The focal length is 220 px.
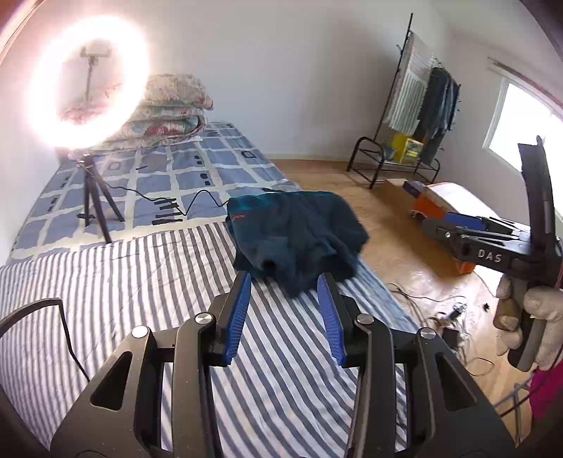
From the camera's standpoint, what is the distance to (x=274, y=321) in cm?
35.3

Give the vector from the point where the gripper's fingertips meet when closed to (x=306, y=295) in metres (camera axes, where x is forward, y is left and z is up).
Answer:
(0.281, -0.052, -0.105)

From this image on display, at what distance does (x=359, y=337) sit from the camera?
0.071 m

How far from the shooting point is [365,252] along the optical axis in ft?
3.574

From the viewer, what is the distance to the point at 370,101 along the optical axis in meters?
1.881

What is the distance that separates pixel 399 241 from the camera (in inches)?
49.51

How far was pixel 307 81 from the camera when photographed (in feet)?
4.978

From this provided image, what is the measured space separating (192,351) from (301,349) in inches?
12.29

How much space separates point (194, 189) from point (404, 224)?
4.820 ft

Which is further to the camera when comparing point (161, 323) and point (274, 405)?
point (161, 323)

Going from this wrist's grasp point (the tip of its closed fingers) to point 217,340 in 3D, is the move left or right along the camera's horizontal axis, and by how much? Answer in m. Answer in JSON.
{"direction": "left", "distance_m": 0.023}

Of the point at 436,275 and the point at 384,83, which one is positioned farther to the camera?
the point at 384,83

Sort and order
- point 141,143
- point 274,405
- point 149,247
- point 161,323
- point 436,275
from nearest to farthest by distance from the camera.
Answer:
point 274,405 < point 161,323 < point 149,247 < point 141,143 < point 436,275

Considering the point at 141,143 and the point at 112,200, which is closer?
the point at 112,200

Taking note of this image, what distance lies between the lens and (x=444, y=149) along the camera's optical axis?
8.426 feet

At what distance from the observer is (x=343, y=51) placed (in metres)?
1.422

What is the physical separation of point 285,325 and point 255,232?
7.32 inches

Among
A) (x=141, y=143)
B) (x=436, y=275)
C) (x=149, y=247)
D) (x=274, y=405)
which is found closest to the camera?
(x=274, y=405)

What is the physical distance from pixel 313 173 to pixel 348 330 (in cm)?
180.6

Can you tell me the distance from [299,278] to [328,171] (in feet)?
5.521

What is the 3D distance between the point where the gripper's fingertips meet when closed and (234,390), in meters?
0.242

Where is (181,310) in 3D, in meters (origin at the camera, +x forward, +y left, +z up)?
(0.328, 0.169, -0.150)

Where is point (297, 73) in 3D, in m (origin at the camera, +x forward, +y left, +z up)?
(1.437, -0.139, 1.187)

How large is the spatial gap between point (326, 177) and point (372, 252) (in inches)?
34.20

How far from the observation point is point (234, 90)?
132.6cm

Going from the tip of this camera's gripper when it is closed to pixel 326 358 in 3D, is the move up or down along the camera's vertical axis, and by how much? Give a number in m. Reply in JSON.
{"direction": "down", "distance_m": 0.190}

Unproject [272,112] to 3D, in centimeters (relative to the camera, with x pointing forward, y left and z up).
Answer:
(156.9, 6.4, 87.3)
